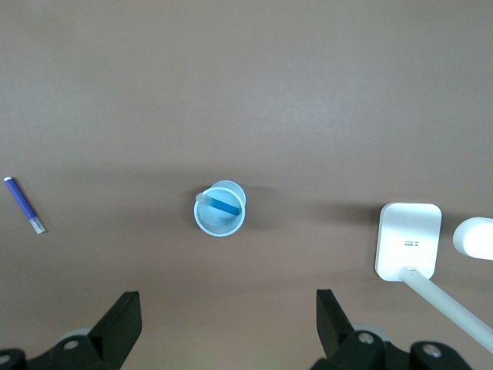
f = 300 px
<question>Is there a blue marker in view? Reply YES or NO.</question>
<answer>YES</answer>
